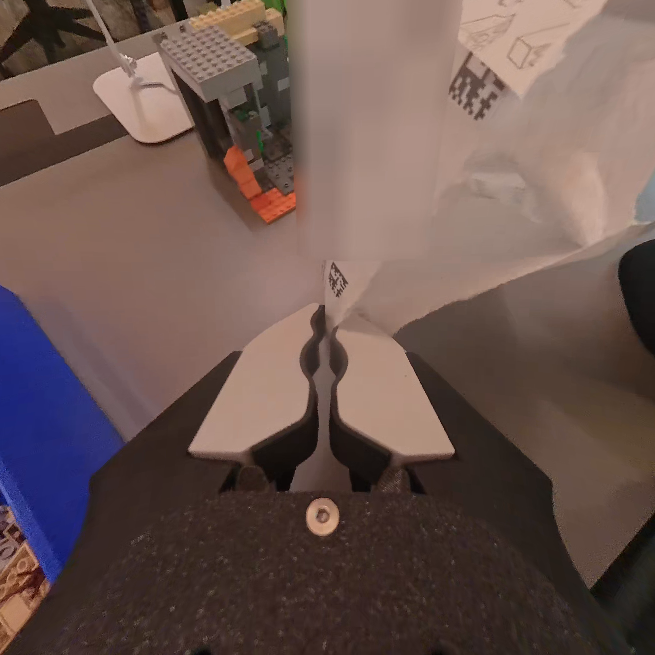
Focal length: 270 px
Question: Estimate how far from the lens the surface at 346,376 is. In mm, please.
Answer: about 85 millimetres

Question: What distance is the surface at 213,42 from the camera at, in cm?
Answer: about 21.1 centimetres

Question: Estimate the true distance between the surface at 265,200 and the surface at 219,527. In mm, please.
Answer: about 280 millimetres

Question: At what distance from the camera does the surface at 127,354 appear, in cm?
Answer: about 22.0 centimetres

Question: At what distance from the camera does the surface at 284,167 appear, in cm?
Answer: about 28.6 centimetres

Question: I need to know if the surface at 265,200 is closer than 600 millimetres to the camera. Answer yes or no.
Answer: yes

